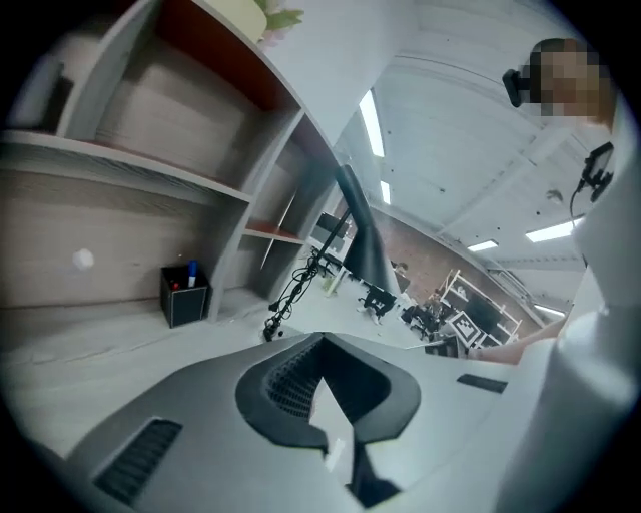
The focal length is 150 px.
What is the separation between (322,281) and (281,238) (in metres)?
2.971

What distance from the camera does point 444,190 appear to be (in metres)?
2.356

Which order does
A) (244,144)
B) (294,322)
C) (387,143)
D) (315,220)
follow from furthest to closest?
(387,143), (294,322), (315,220), (244,144)

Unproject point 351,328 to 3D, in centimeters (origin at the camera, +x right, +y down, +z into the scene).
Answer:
(44.5, 101.8, 208.3)

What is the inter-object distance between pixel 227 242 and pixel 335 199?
5238 mm

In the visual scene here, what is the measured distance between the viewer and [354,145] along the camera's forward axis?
8.665 ft

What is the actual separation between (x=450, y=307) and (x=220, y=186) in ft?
15.679

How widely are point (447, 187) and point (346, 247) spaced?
7.527 ft

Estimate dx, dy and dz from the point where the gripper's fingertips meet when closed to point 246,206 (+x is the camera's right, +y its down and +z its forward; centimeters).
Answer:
(-15.2, -15.4, 16.2)

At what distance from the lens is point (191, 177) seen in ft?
0.544

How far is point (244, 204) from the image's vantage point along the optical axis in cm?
27.4

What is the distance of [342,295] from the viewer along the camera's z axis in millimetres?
3162

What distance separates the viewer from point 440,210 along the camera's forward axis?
9.896 ft

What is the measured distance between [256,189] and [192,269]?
24.7 cm

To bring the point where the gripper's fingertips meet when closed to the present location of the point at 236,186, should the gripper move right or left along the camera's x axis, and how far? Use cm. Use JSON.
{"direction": "left", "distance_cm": 19.1}

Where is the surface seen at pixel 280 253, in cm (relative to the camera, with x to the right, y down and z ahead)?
(-14.7, -1.7, 55.4)

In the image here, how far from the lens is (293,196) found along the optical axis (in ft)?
1.752

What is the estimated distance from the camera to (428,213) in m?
3.481

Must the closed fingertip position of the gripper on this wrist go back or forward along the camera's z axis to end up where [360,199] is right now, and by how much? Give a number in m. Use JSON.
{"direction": "forward", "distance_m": 0.211}

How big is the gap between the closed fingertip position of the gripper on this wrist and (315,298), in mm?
2391

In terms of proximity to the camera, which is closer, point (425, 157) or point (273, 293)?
point (273, 293)

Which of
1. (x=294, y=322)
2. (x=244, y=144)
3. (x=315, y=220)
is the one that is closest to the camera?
(x=244, y=144)

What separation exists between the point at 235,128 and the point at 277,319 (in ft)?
1.651

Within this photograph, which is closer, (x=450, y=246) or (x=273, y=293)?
(x=273, y=293)

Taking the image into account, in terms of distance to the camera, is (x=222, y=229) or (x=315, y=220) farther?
(x=315, y=220)

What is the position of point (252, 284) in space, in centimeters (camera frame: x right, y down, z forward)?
(-27.7, 10.5, 58.9)

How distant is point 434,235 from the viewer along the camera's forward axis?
380.6 centimetres
